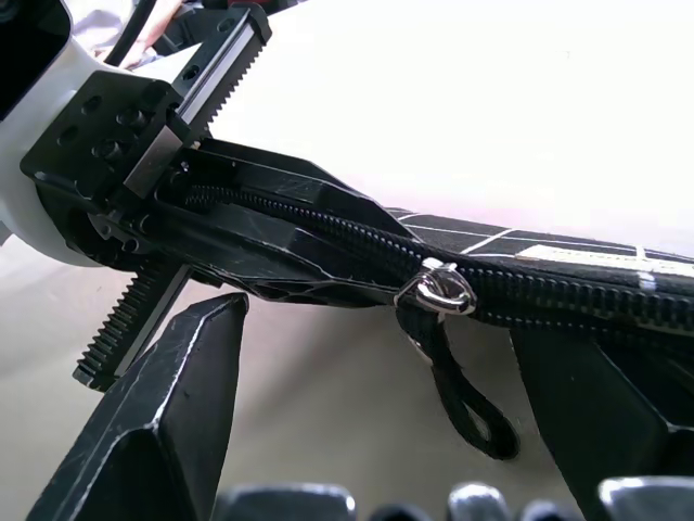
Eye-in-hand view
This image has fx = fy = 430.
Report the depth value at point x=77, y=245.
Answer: approx. 12.4 centimeters
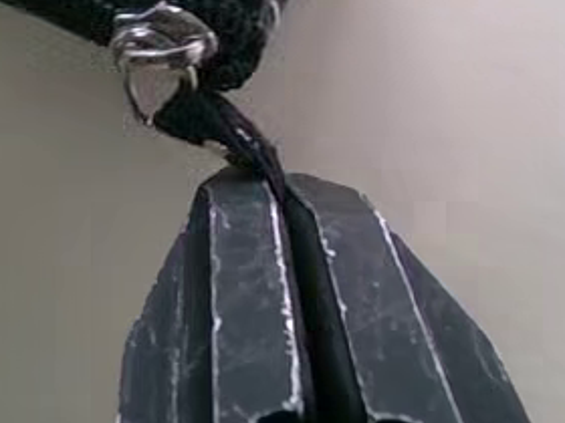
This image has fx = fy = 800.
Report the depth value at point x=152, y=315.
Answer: approx. 7.0 centimeters
